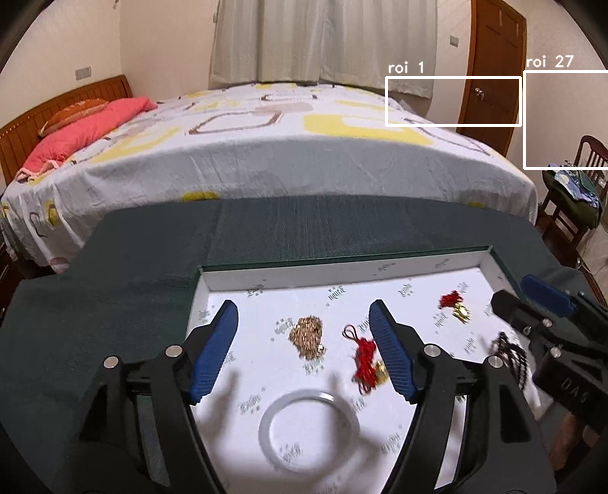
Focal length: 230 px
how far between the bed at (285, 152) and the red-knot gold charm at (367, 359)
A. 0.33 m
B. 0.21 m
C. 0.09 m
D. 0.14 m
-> A
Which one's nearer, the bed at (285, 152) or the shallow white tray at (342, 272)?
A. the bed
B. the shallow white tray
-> B
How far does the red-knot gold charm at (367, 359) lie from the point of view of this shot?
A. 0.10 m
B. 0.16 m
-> B
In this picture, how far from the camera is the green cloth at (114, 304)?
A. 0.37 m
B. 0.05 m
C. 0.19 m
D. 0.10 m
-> C
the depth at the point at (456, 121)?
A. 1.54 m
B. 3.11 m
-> A
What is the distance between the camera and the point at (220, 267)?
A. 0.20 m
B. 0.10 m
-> A
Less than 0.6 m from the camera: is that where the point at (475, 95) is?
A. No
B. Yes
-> A
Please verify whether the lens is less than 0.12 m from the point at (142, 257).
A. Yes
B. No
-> B
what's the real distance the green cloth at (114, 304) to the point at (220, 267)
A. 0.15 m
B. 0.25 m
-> A
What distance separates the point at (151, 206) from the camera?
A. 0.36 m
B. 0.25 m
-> A
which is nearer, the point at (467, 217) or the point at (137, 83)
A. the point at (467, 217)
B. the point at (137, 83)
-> A
